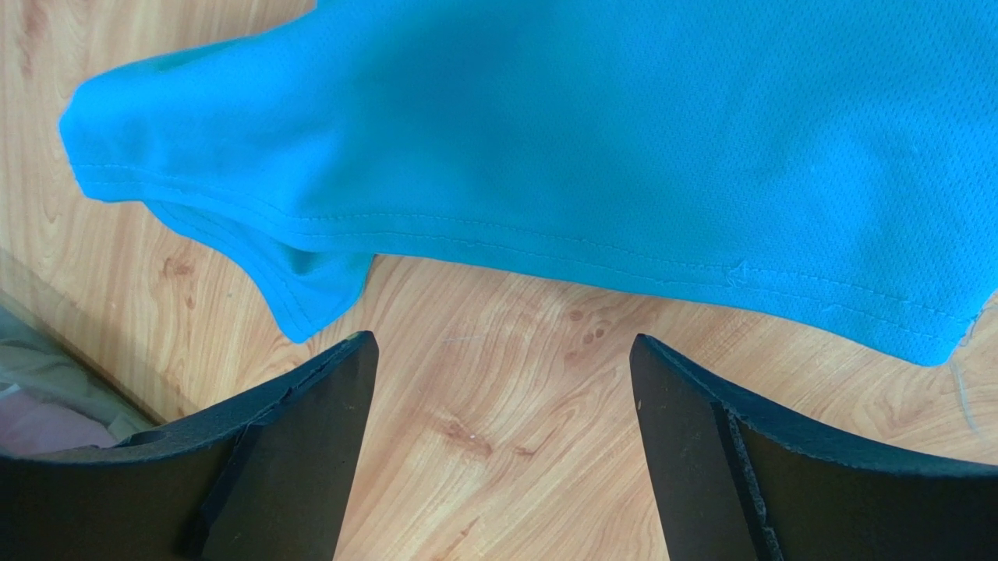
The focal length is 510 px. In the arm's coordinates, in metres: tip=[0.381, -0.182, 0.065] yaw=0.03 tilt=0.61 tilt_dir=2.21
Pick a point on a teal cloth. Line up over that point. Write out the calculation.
Teal cloth: pixel (726, 153)
Where the gripper would land: (557, 284)
Error right in the image ~ 0.053 m
Error up in the image ~ 0.055 m
Image right, in the arm's axes = (cos(yaw), sin(yaw)) = (cos(0.03), sin(0.03)) = (1.000, 0.030)
Image up, in the arm's axes = (-sin(yaw), cos(yaw)) = (-0.030, 1.000)
Move = error right * image right + error up * image up = 0.053 * (1.000, 0.030) + 0.055 * (-0.030, 1.000) = (0.051, 0.057) m
Goal = tip + move = (0.381, -0.182) + (0.051, 0.057) = (0.432, -0.125) m
Length of the move = sqrt(0.051**2 + 0.057**2) = 0.076 m
Already lined up (within 0.02 m)? 0.076 >= 0.02, so no
